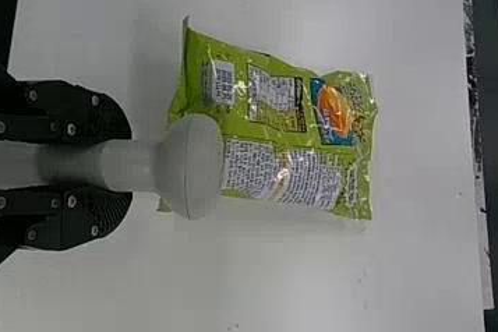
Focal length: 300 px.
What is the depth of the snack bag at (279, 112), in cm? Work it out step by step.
Real span ≈ 13.8 cm
Edges: (263, 199), (288, 65)
Span in pixels = sqrt((288 - 263)^2 + (199 - 65)^2) = 136 px
Depth = focal length * real span / span in pixels = 300 * 13.8 / 136 = 30.4 cm
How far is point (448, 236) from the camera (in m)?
0.416
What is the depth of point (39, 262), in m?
0.242
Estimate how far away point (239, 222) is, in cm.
30.9
